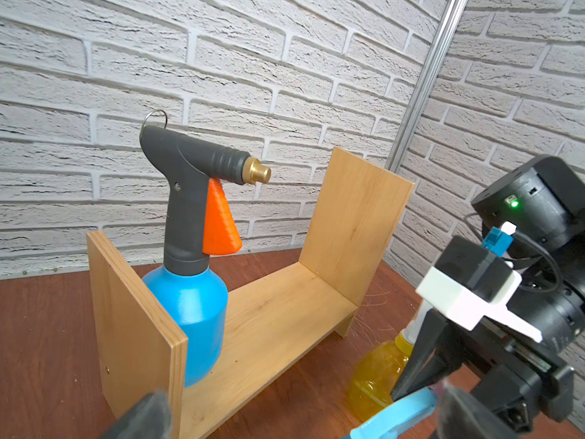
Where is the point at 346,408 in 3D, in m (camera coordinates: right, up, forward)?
(0.081, -0.264, 0.415)

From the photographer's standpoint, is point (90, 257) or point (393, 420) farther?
point (90, 257)

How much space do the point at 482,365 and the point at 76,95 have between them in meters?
0.579

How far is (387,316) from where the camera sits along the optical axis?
0.623 m

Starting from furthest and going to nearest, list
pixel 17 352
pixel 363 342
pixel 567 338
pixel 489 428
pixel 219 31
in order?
1. pixel 363 342
2. pixel 219 31
3. pixel 17 352
4. pixel 567 338
5. pixel 489 428

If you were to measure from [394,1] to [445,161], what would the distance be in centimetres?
36.3

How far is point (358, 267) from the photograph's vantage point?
1.636ft

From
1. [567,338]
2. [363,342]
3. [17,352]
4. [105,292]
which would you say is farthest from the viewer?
[363,342]

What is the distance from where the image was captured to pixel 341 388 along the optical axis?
0.443m

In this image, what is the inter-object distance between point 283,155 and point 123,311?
1.578 feet

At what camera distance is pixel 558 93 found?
1.820ft

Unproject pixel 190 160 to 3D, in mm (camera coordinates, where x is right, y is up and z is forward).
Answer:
(-80, 43, 239)

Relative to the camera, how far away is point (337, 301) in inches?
19.79

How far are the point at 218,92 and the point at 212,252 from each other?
0.356 metres

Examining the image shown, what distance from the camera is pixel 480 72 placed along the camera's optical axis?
0.670 meters

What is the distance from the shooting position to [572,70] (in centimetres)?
53.5

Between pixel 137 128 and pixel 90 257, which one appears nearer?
pixel 90 257

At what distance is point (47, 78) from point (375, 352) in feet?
1.863

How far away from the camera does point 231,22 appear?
488 millimetres

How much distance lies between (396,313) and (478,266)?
1.711 ft

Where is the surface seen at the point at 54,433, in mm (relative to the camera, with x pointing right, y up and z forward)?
(-257, -217, 316)

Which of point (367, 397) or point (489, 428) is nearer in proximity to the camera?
point (489, 428)

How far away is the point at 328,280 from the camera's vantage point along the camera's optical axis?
0.541 m
